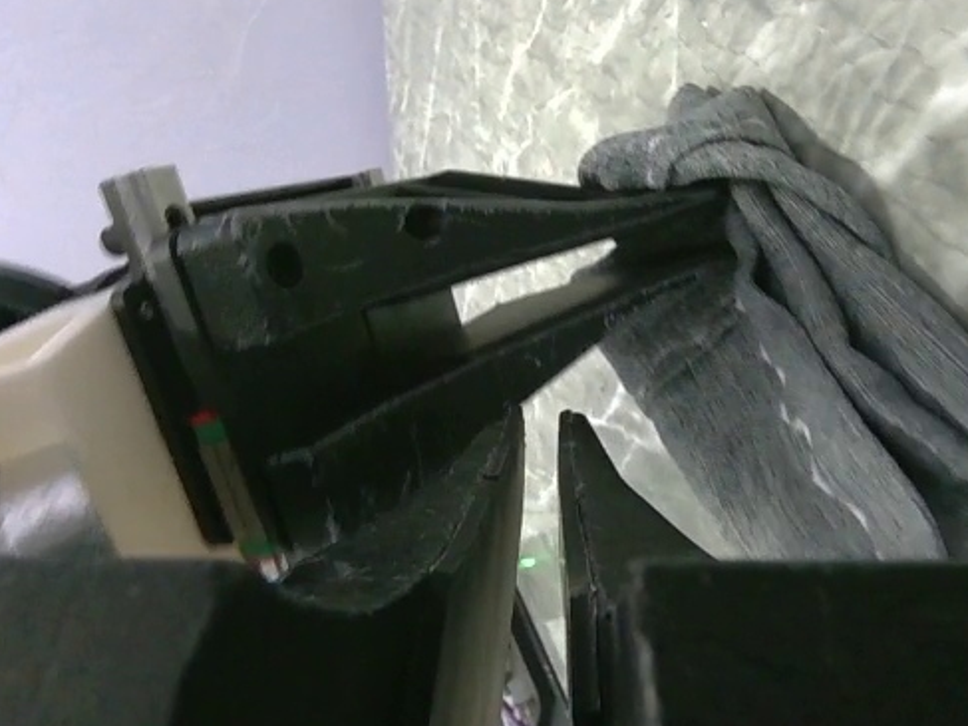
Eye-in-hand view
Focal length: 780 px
What is the Euclidean distance from the gripper fingertips to the grey cloth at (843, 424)? Answer in metres. Tell me briefly.
Answer:
roughly 0.062 metres
